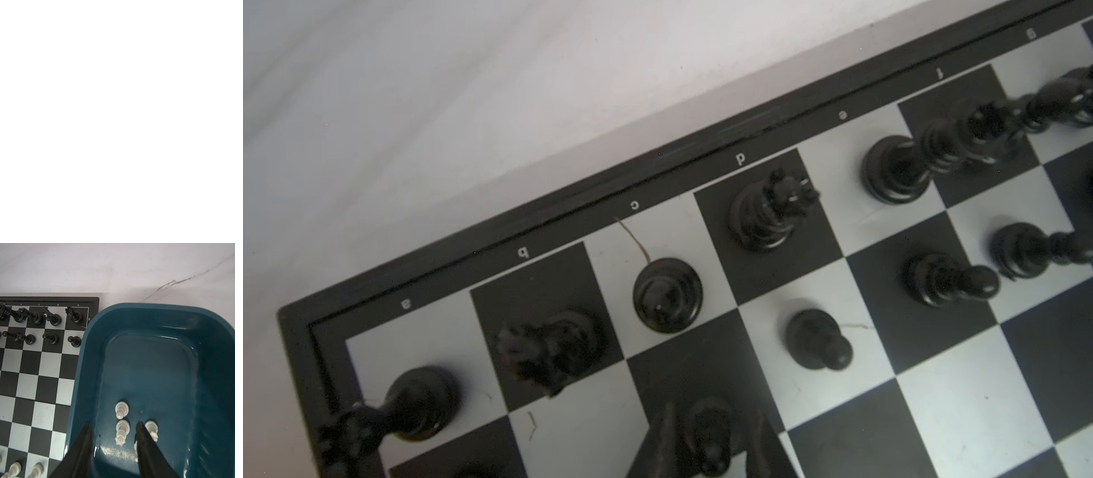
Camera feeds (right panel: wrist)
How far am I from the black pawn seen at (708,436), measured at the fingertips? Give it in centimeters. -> Roughly 0.7 cm.
